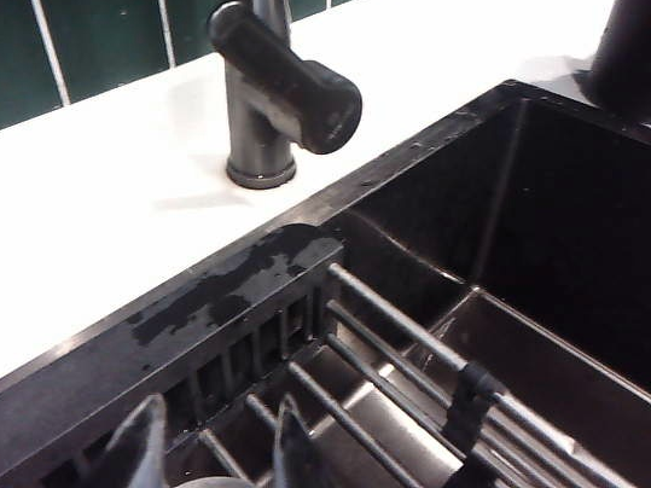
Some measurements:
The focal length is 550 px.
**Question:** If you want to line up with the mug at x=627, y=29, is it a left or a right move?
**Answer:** Looks like right.

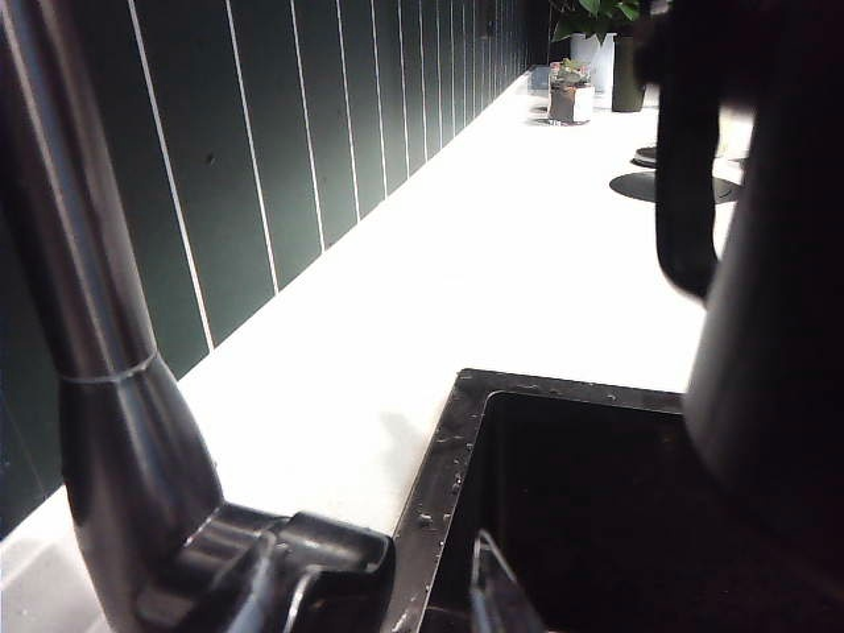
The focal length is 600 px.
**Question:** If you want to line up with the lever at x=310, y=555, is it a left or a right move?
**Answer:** Looks like left.

